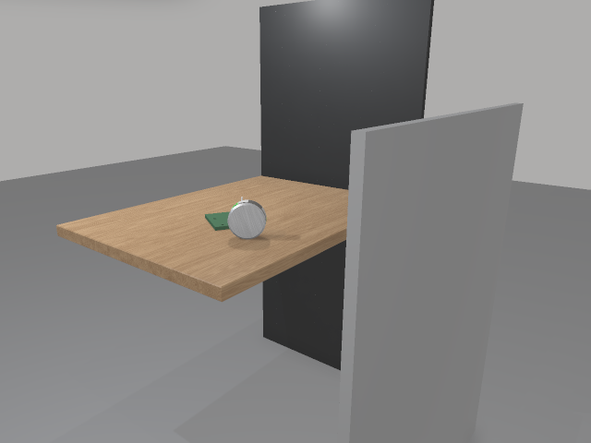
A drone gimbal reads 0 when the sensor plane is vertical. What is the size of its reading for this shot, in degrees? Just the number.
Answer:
17
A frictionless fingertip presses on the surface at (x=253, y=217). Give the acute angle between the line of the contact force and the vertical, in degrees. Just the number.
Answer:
90
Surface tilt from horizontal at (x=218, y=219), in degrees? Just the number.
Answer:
0
